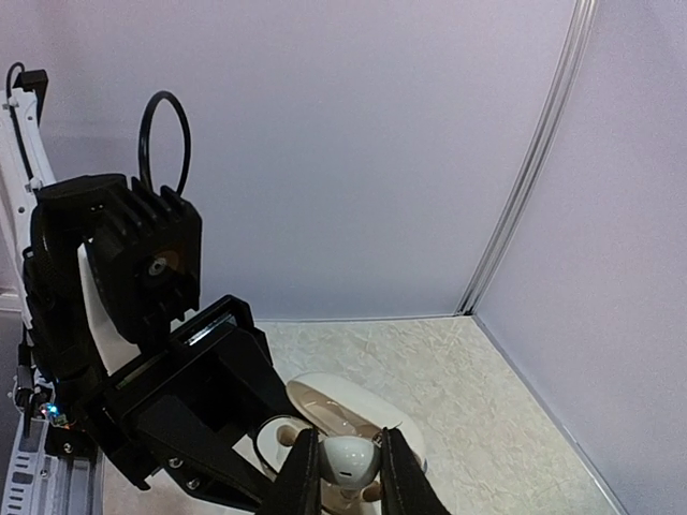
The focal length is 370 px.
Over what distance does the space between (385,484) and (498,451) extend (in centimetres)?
53.2

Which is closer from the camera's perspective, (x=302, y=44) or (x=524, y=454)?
(x=302, y=44)

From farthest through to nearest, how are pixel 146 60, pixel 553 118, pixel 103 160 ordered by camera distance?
1. pixel 553 118
2. pixel 103 160
3. pixel 146 60

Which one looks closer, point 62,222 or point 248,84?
point 62,222

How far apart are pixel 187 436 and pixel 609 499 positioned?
2.198 feet

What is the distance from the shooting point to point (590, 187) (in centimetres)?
55.3

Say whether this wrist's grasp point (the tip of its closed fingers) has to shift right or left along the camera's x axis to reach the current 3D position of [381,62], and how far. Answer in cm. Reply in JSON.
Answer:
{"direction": "right", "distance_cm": 5.3}

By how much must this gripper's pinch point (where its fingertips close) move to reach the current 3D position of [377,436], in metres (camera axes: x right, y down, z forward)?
(0.009, 0.004, 0.012)

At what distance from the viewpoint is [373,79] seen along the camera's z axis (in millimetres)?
507

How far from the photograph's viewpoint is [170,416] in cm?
11.9

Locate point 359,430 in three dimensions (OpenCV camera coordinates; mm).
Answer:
(5, 57, 111)

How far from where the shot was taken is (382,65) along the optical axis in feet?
1.634

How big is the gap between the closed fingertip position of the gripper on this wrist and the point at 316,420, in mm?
28

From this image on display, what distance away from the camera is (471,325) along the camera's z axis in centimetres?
76.6

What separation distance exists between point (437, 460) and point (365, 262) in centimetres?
37.9

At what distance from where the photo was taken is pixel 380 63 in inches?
19.50

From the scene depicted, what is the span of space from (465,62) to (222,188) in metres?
0.444

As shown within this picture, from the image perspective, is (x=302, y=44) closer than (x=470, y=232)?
Yes

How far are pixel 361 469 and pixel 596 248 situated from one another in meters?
0.643

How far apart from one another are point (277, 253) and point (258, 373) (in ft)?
1.596

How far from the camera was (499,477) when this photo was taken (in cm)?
43.4

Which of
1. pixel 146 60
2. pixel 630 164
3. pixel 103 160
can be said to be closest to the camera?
pixel 146 60

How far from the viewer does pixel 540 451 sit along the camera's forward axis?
0.487 m

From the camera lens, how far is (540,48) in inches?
21.68

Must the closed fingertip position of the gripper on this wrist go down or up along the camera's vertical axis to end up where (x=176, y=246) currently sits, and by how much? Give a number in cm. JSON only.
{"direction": "up", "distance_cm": 5.6}

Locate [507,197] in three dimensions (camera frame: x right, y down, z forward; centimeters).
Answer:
(34.5, -12.4, 72.3)

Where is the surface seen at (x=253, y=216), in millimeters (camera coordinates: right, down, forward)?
(-145, -63, 568)
